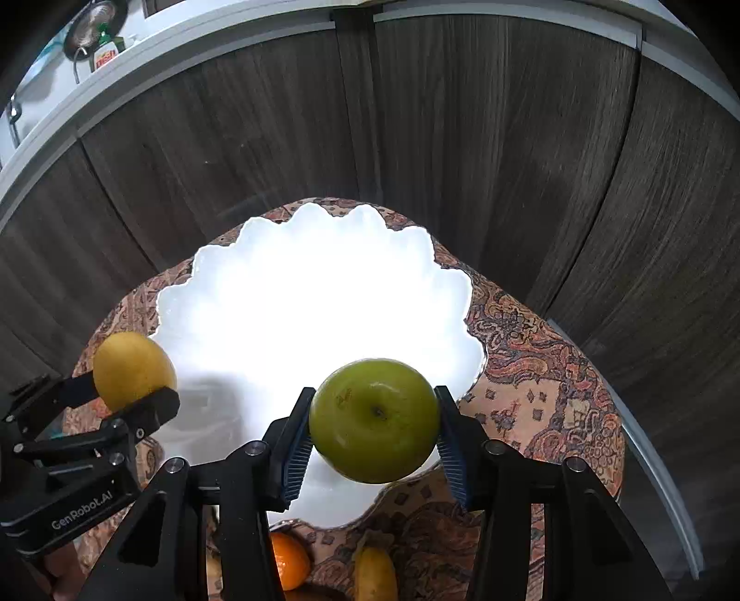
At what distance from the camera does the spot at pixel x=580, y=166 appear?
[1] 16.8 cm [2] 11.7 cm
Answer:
[1] 16.8 cm
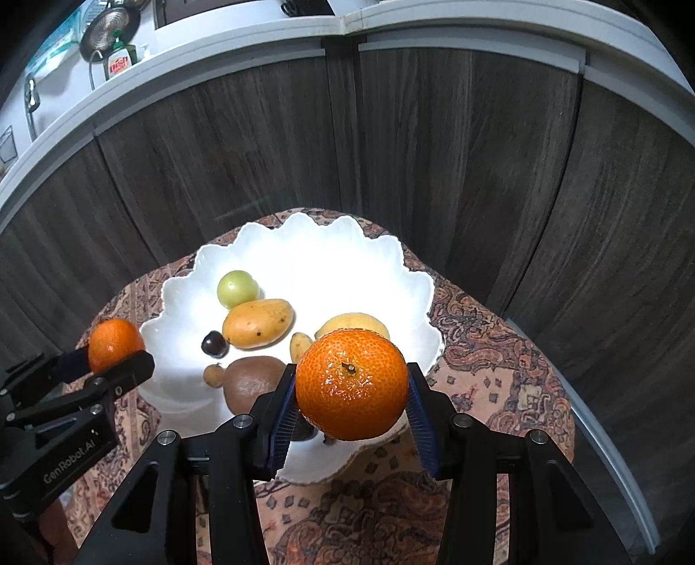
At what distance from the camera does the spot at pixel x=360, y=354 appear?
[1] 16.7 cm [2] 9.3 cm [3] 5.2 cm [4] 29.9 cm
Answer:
[2] 9.3 cm
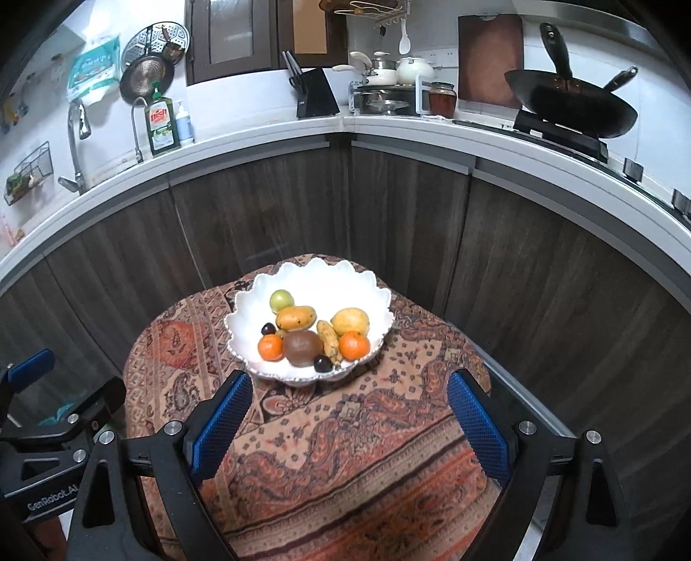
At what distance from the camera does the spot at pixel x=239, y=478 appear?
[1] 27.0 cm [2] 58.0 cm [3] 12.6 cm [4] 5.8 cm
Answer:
[1] 27.0 cm
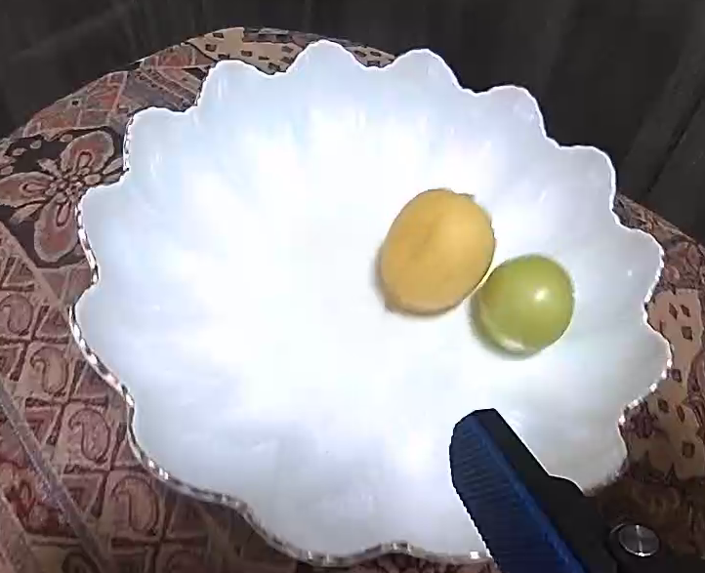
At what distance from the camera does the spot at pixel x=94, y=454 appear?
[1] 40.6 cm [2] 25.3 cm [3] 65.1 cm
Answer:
[2] 25.3 cm
